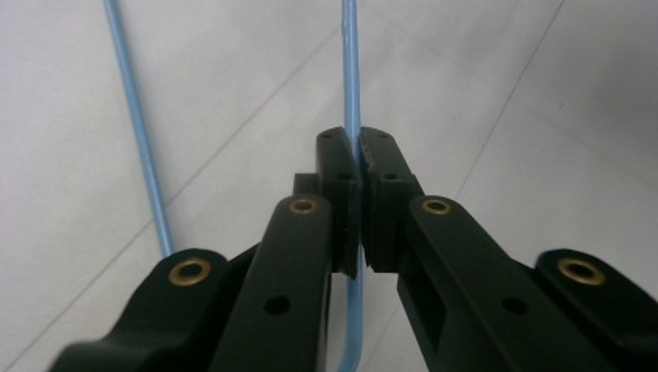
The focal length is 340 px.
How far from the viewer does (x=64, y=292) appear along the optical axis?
111 millimetres

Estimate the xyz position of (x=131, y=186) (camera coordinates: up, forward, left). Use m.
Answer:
(0.000, 0.127, 0.075)

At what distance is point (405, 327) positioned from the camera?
12.3 centimetres

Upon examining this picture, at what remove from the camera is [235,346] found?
0.152 ft

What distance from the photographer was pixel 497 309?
2.04 inches

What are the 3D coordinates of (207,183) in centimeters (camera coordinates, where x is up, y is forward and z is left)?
(0.1, 13.2, 4.8)

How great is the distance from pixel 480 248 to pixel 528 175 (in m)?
0.11

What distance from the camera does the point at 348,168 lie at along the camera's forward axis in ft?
0.31

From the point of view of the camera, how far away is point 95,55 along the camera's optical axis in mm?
146

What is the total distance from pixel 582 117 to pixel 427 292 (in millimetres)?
160

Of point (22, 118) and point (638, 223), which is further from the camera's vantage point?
point (638, 223)

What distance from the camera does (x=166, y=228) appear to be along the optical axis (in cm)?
12.3

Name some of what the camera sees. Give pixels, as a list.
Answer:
- thin blue wire (351, 93)

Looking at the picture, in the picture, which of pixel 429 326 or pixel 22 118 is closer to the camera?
pixel 429 326

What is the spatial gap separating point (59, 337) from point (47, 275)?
0.069 ft

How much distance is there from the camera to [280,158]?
0.461ft

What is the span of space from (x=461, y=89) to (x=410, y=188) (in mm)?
108

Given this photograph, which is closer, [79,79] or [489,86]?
[79,79]
